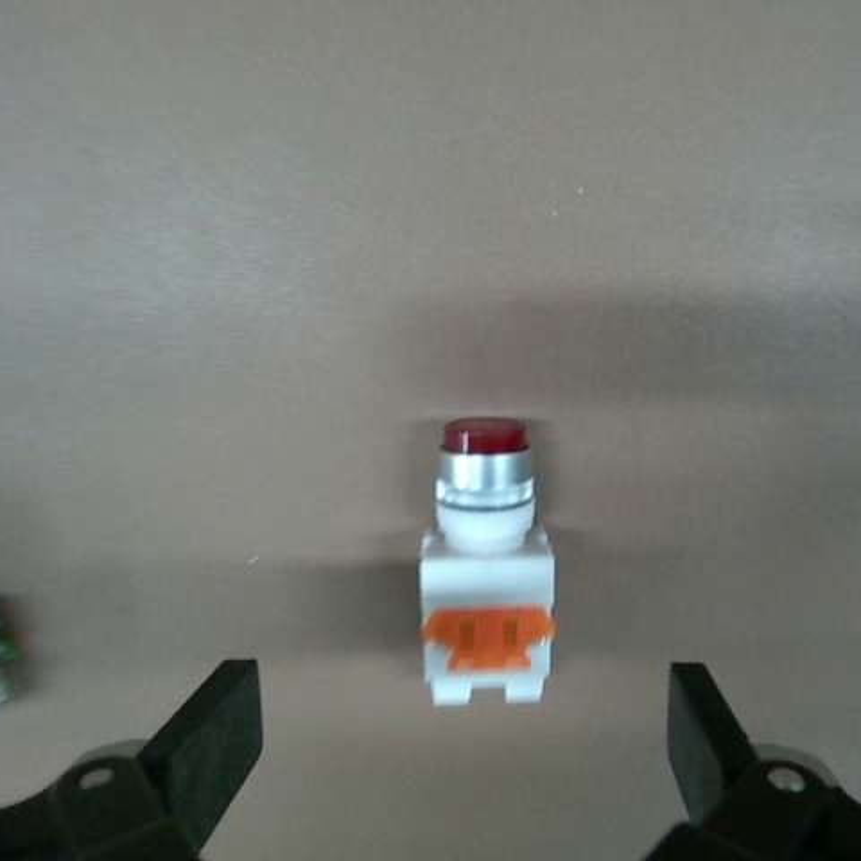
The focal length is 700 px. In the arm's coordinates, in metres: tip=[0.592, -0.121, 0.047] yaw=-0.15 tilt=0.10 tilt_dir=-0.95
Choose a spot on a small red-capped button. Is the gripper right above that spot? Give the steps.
Small red-capped button: pixel (469, 434)
Going straight down, the gripper lands at: (463, 643)
Gap right in the image ≈ 0.003 m
Gap up in the image ≈ 0.057 m
Image right, in the arm's axes = (cos(yaw), sin(yaw)) = (cos(-0.15), sin(-0.15)) = (0.989, -0.149)
Image up, in the arm's axes = (-sin(yaw), cos(yaw)) = (0.149, 0.989)
Move = gap right × image right + gap up × image up = 0.003 × (0.989, -0.149) + 0.057 × (0.149, 0.989) = (0.011, 0.056) m
Target = tip + move = (0.592, -0.121) + (0.011, 0.056) = (0.603, -0.065) m
Length of the move = √(0.011² + 0.056²) = 0.057 m
Lined up (within 0.02 m)? 0.057 ≥ 0.02, so no
